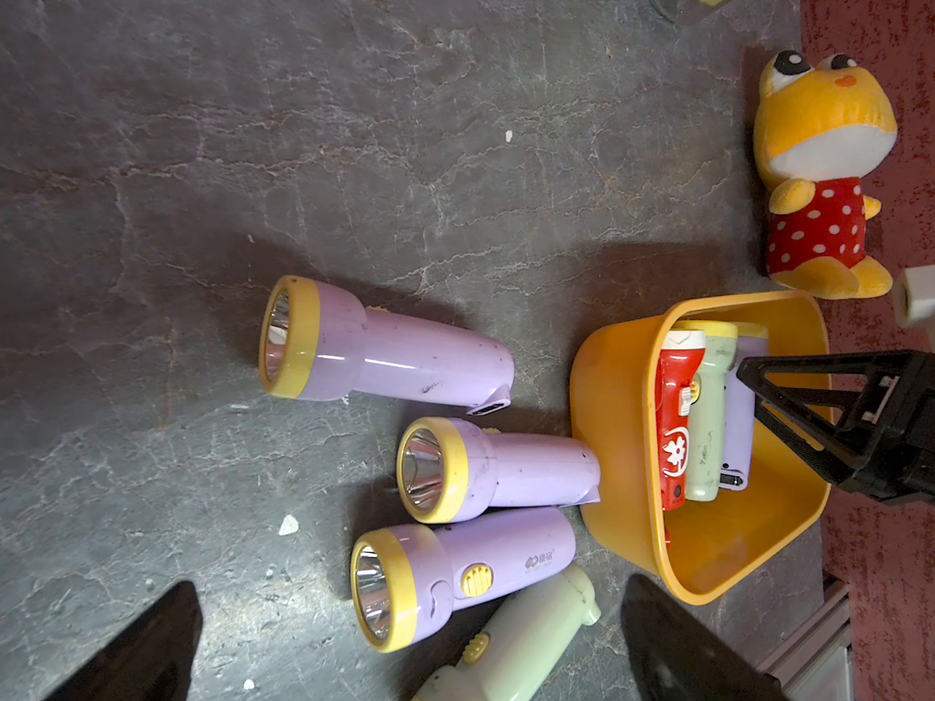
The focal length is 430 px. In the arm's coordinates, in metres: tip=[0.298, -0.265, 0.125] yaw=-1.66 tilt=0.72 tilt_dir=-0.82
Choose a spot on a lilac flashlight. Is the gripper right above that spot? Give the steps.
Lilac flashlight: pixel (338, 347)
Where the gripper would land: (286, 489)
Error right in the picture: about 0.008 m
Error up in the picture: about 0.057 m
Picture right, in the arm's axes = (cos(yaw), sin(yaw)) = (cos(-1.66), sin(-1.66)) = (-0.089, -0.996)
Picture up, in the arm's axes = (-sin(yaw), cos(yaw)) = (0.996, -0.089)
Move = error right * picture right + error up * picture up = 0.008 * (-0.089, -0.996) + 0.057 * (0.996, -0.089) = (0.056, -0.013) m
Goal = tip + move = (0.298, -0.265) + (0.056, -0.013) = (0.354, -0.278) m
Distance to move = sqrt(0.056^2 + (-0.013)^2) = 0.057 m
Lined up (within 0.02 m)? 0.057 >= 0.02, so no
